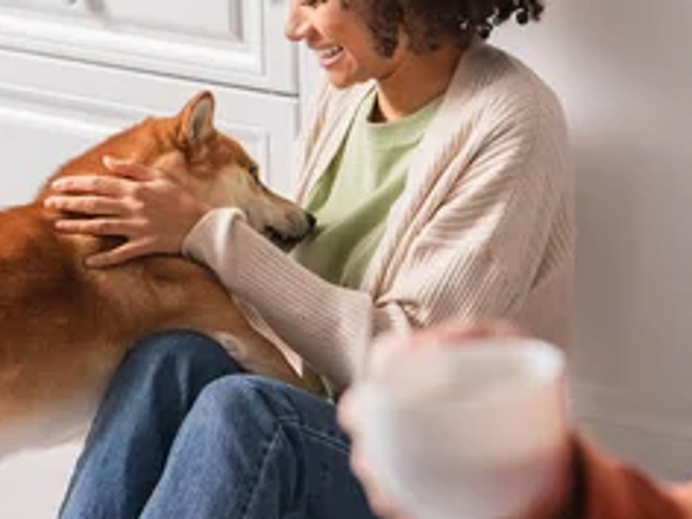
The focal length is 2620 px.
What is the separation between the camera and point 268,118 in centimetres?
290

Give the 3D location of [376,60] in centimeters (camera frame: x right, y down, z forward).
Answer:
(3, -18, 241)

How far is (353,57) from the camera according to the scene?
7.90 feet

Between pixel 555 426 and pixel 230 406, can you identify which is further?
pixel 230 406

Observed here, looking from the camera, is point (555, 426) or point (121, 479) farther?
point (121, 479)

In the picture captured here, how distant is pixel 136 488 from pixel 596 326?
656 mm

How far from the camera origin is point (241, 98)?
9.57 feet

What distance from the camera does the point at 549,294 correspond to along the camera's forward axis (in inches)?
96.5

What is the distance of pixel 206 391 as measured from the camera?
2.27m

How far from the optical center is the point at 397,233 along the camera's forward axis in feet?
7.84

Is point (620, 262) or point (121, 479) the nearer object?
point (121, 479)

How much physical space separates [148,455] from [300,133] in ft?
1.59

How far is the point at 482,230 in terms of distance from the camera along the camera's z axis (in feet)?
7.74

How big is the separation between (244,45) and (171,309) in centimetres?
59

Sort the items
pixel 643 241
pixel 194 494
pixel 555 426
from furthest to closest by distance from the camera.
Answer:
pixel 643 241
pixel 194 494
pixel 555 426

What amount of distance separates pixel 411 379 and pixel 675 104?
1.74 meters

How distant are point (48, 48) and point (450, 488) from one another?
221cm

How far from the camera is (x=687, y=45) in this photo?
261cm

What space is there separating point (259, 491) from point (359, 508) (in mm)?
139

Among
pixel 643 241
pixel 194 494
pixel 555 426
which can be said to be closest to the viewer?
pixel 555 426

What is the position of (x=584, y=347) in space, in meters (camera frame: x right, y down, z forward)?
(0.25, 0.09, 2.79)

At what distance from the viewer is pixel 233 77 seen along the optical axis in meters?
2.92

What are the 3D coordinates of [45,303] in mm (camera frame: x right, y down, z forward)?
(-267, 39, 2332)
